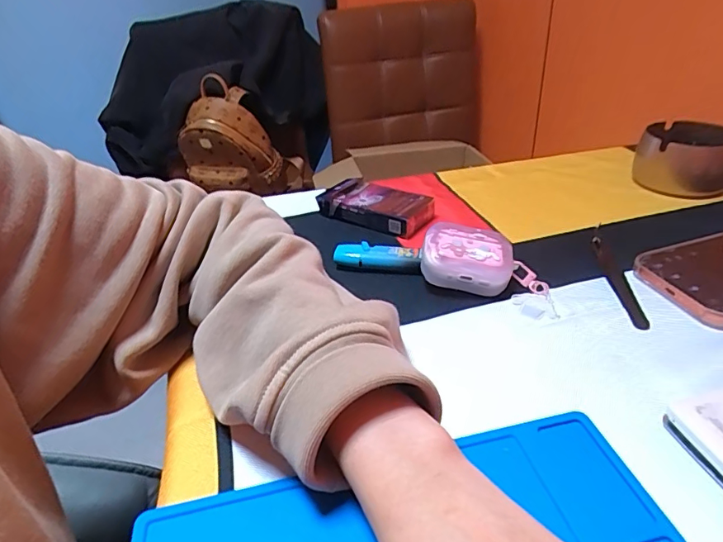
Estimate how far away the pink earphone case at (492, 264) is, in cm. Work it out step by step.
Edge pixels: (420, 262), (547, 285)
True size across the line of sight ≈ 9.6 cm
Apparent size = √((547 - 420)² + (285 - 262)²) = 129 px
Focal length ≈ 490 px
Depth = focal length × true size / apparent size = 490 × 9.6 / 129 = 36.5 cm
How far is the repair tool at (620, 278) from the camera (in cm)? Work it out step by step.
Edge pixels: (594, 228), (645, 330)
True size across the line of sight ≈ 8.6 cm
Apparent size = √((645 - 594)² + (330 - 228)²) = 114 px
Depth = focal length × true size / apparent size = 490 × 8.6 / 114 = 37.0 cm
